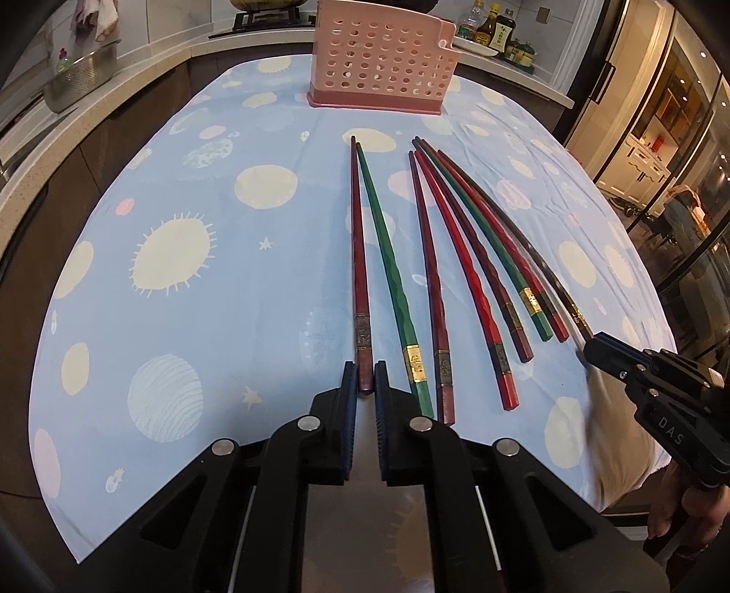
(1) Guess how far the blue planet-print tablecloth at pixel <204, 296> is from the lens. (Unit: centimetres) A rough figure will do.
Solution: About 14 centimetres
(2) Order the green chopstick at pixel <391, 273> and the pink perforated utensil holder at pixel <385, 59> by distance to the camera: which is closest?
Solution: The green chopstick
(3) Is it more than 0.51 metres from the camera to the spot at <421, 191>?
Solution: No
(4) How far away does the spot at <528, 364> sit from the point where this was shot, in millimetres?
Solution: About 150 millimetres
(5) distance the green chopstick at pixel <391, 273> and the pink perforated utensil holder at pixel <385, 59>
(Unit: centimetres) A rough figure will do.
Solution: About 27 centimetres
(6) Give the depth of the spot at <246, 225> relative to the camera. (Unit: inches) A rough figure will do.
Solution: About 7 inches
